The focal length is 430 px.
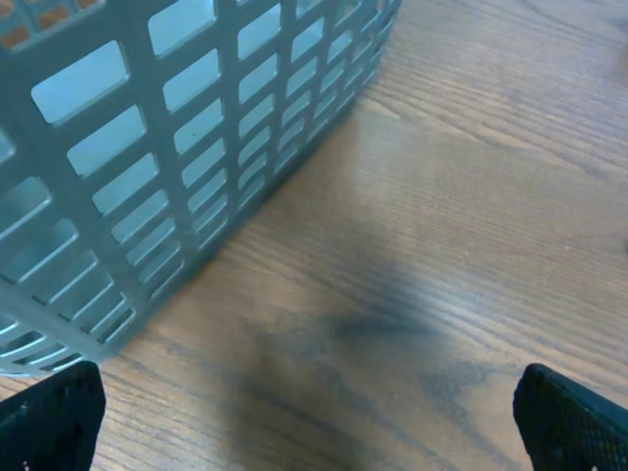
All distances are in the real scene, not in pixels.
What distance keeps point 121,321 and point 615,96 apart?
1.528ft

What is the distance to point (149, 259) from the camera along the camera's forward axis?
0.640 feet

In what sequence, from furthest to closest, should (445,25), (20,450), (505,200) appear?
(445,25) → (505,200) → (20,450)

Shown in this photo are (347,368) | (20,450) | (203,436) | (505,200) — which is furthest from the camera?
(505,200)

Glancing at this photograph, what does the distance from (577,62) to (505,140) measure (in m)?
0.153

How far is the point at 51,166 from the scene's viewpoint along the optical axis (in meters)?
0.114

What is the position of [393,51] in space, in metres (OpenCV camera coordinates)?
(0.076, -0.177, 0.410)

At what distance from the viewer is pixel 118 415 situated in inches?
9.07

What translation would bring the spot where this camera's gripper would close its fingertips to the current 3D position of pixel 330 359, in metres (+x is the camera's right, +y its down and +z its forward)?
(0.012, 0.041, 0.162)

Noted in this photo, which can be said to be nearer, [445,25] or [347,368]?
[347,368]

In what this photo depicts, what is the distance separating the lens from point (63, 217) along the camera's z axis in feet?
0.427

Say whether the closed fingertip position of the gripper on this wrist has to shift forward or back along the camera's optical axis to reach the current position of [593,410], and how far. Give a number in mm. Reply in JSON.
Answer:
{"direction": "back", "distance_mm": 25}

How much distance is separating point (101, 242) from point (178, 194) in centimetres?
3.9

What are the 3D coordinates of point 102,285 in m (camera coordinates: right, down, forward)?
(-0.090, 0.021, 0.178)

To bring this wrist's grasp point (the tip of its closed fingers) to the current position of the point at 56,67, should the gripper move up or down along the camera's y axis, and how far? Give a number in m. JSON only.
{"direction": "up", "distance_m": 0.074}

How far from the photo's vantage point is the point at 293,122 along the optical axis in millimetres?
244

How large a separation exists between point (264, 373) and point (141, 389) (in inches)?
2.75

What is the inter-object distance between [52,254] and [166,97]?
0.067 m

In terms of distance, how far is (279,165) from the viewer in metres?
0.273

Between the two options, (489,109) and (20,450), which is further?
(489,109)

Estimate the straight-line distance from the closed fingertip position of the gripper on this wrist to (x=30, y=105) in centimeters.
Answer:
9.2

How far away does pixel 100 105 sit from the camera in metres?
0.116

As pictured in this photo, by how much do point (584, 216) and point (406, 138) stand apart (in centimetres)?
15.0

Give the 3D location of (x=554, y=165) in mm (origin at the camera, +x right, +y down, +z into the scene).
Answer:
(199, -58, 354)

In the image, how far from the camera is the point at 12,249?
0.121 meters

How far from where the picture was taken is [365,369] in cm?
25.6

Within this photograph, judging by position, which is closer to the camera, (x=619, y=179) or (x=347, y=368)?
(x=347, y=368)
